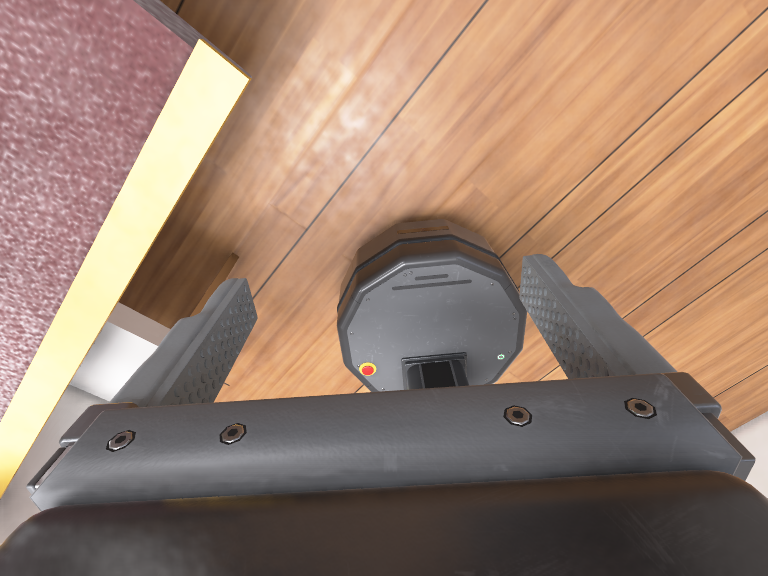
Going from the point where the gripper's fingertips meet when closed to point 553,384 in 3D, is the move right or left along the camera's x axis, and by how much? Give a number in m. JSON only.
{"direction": "right", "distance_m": 0.032}

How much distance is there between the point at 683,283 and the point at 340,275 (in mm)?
1137

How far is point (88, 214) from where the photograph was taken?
352mm

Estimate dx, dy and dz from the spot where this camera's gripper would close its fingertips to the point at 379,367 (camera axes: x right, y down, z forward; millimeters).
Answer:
(-13, 223, 943)

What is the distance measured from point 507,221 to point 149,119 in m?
1.028

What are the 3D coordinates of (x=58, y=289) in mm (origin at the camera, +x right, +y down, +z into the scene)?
(-320, 1, 389)

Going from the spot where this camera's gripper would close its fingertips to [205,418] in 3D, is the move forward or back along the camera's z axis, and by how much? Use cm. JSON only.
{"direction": "back", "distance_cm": 8.9}

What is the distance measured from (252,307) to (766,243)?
167.6cm

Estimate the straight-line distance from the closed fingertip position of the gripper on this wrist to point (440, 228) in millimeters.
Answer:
929

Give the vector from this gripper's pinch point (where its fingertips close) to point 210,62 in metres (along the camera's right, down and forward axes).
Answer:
(-0.127, -0.165, 0.126)

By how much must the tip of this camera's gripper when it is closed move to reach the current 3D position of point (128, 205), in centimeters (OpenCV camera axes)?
(-22.1, -7.1, 17.7)

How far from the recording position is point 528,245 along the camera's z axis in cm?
122.1

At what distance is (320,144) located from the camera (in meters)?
1.044

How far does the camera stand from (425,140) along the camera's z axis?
104.9 centimetres

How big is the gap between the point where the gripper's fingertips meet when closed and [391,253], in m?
0.837

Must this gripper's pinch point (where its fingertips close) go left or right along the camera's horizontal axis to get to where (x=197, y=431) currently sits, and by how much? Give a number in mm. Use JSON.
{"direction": "left", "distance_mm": 34}

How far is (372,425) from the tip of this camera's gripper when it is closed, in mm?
97

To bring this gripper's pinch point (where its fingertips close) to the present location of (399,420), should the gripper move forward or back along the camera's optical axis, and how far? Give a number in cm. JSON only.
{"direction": "back", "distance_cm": 9.4}

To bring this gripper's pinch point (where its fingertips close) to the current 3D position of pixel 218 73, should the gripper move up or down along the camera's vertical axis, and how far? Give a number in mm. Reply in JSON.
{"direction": "up", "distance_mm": 159}

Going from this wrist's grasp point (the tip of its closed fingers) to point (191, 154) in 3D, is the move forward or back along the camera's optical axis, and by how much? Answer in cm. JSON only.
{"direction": "forward", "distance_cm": 15.8}
